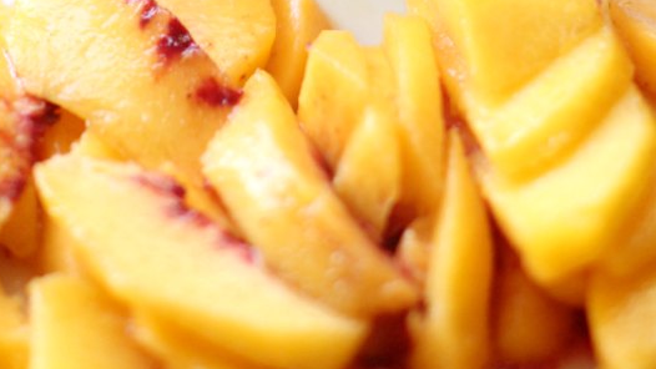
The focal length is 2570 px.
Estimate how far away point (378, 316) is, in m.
0.415
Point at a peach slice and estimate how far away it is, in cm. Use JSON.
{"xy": [191, 268], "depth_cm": 40.8}
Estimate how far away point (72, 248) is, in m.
0.421
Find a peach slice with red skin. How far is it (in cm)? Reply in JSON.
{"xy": [114, 60], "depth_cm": 44.1}
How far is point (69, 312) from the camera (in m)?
0.413
